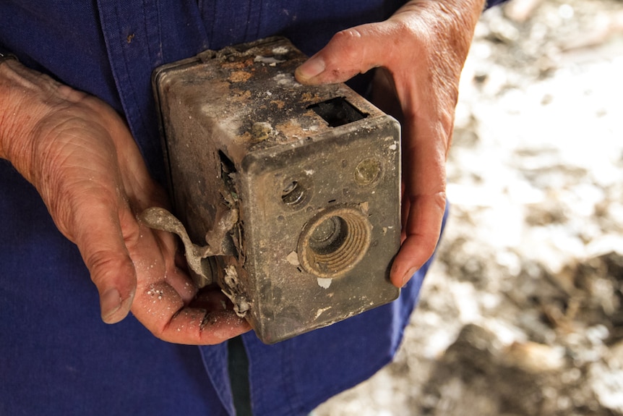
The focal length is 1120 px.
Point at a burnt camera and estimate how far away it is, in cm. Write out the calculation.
Pixel: (280, 187)
Edges: (208, 51), (349, 315)
Size in pixels = sqrt((349 - 208)^2 + (315 - 51)^2) = 299 px
Actual size ≈ 14.7 cm
Distance from the camera = focal length * actual size / size in pixels = 1120 * 14.7 / 299 = 55.1 cm
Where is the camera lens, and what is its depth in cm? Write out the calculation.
Pixel: (334, 241)
Edges: (304, 268), (363, 213)
Size in pixels = sqrt((363 - 304)^2 + (268 - 213)^2) = 81 px
Actual size ≈ 4.1 cm
Distance from the camera = focal length * actual size / size in pixels = 1120 * 4.1 / 81 = 56.7 cm
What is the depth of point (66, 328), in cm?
62.5
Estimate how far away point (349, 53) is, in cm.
55.9
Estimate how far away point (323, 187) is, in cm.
53.1
